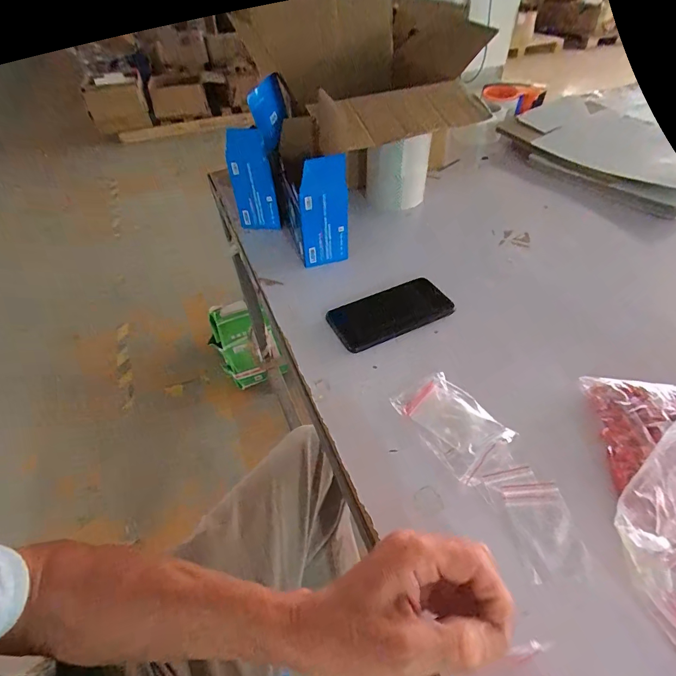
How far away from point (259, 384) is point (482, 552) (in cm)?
116.0

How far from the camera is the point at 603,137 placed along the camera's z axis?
2.797ft

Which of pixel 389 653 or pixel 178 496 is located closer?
pixel 389 653

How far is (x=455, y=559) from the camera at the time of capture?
9.13 inches

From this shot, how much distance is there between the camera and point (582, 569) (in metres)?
0.317

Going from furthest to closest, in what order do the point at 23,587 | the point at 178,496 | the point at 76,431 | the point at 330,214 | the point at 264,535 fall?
1. the point at 76,431
2. the point at 178,496
3. the point at 330,214
4. the point at 264,535
5. the point at 23,587

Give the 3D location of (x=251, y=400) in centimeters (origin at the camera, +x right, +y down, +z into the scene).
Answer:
(-28.7, 20.8, 131.7)

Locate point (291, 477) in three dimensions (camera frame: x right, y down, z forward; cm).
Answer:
(-6.9, 20.8, 58.8)

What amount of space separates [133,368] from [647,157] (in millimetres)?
1727

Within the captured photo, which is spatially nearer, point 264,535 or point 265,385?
point 264,535

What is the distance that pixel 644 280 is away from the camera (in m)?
0.734

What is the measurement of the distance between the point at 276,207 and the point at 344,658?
62.6 cm

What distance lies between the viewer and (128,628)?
27.2 centimetres

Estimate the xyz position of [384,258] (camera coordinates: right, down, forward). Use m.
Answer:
(0.101, -0.172, 0.854)

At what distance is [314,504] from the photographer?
556 millimetres

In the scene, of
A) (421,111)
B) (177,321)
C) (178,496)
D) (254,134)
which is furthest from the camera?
(177,321)

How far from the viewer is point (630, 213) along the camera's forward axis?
0.742 meters

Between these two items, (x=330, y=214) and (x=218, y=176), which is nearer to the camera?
(x=330, y=214)

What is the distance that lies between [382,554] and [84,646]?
8.90 inches

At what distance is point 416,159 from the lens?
2.232ft

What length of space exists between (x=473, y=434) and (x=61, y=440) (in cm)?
134.8

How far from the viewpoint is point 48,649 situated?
28.9 cm

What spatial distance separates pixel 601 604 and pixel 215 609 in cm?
28.7
